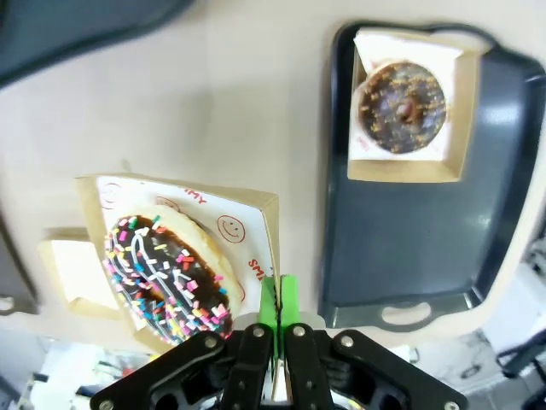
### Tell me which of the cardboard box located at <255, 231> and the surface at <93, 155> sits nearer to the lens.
the cardboard box located at <255, 231>

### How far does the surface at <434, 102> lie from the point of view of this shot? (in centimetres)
26.0 cm

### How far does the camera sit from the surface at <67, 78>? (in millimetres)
264 mm

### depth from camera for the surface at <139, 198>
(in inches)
5.8 in

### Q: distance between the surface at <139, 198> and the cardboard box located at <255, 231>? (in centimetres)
6.3 cm

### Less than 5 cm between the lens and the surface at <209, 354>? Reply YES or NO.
NO

